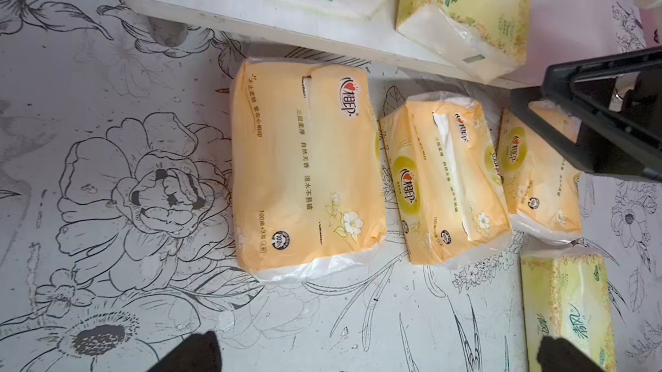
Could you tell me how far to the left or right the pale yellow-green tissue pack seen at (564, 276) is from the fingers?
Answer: right 18.3 centimetres
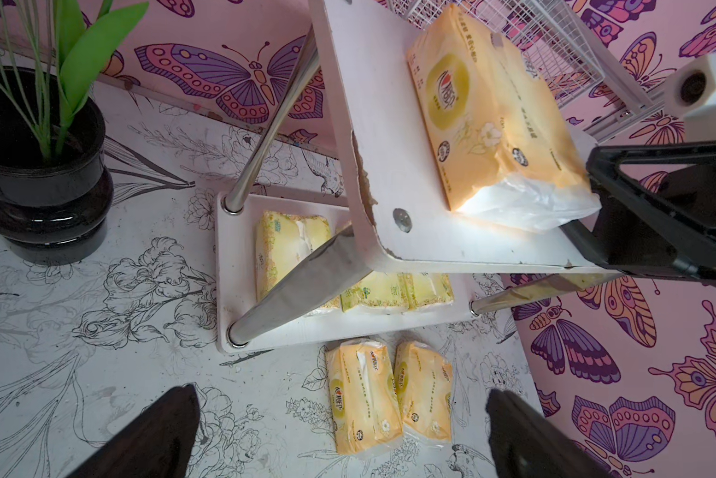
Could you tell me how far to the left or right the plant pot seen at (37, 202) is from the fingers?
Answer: left 24.8 centimetres
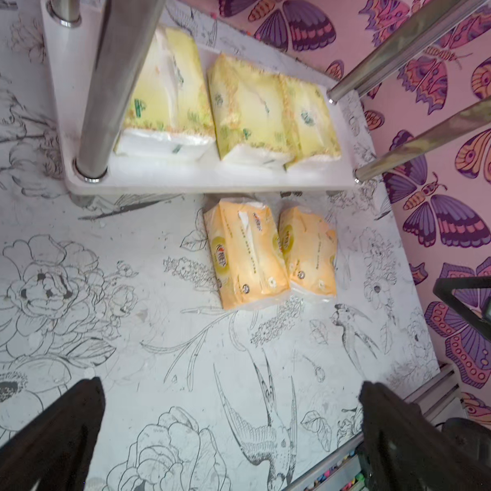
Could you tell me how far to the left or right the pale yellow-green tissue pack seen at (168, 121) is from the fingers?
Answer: left 6.1 centimetres
